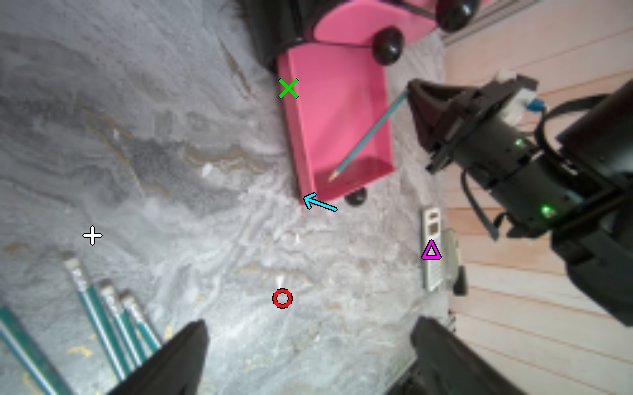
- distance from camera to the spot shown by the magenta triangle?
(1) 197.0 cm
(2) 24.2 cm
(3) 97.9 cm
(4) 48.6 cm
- 4
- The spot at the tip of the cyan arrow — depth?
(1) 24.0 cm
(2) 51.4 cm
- 1
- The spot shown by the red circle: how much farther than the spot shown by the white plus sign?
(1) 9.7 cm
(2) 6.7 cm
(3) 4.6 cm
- 1
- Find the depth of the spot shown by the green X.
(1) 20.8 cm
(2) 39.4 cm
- 1
